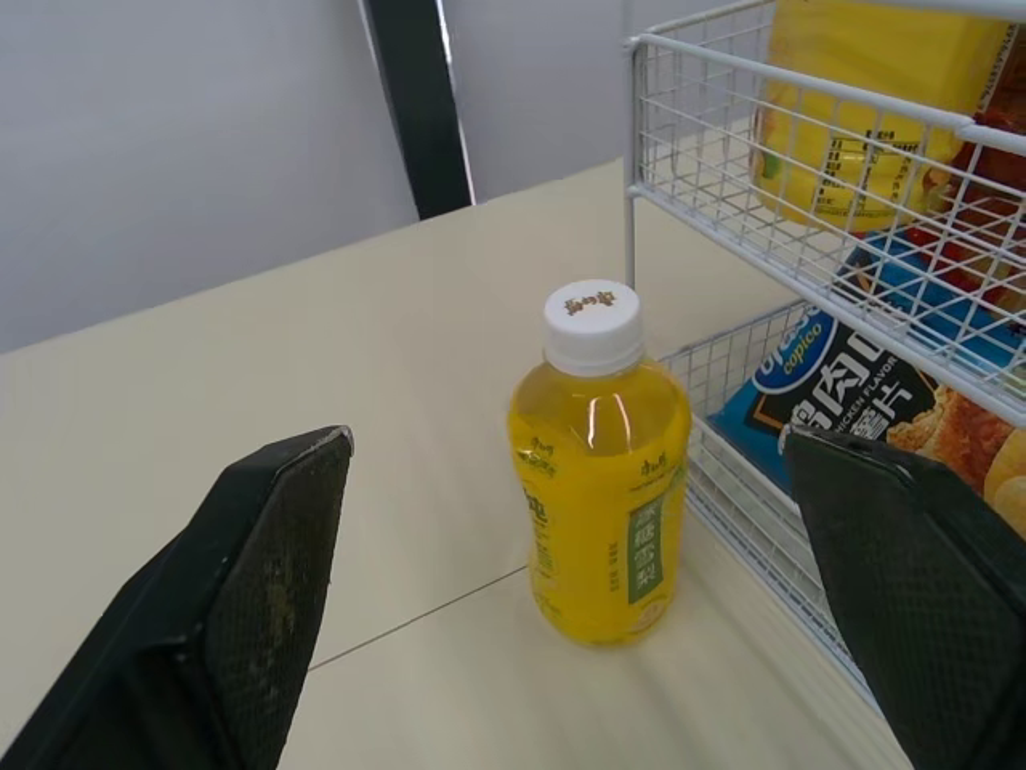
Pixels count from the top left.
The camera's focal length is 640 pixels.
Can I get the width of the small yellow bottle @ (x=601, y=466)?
The physical width of the small yellow bottle @ (x=601, y=466) comes out to 5.7 cm.

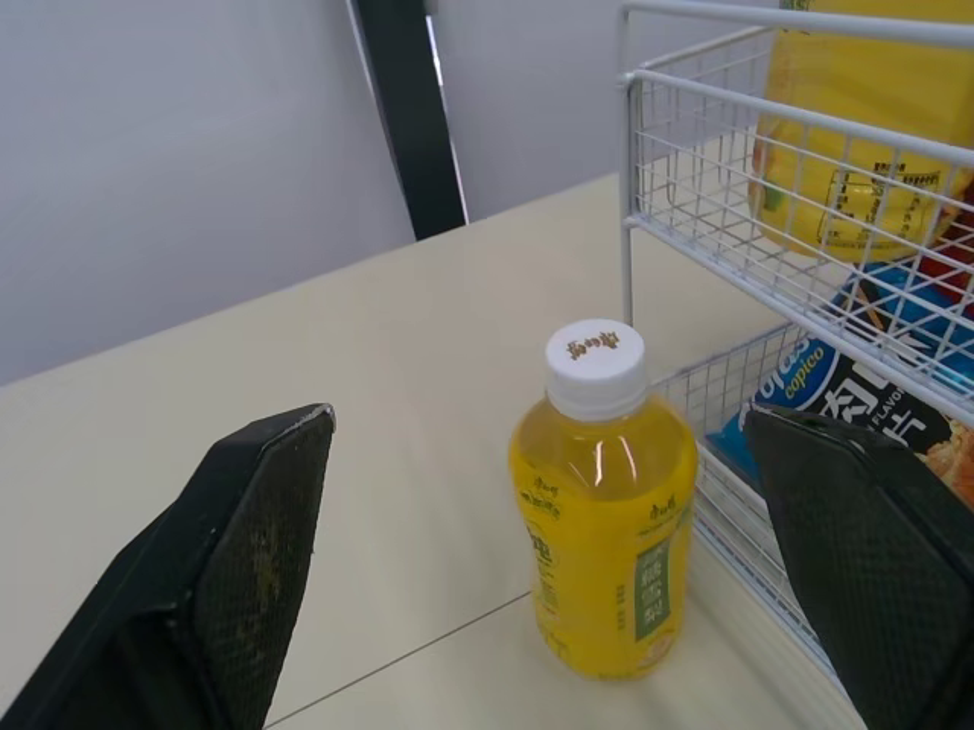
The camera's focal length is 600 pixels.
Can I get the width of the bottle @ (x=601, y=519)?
The physical width of the bottle @ (x=601, y=519) comes out to 5.6 cm.

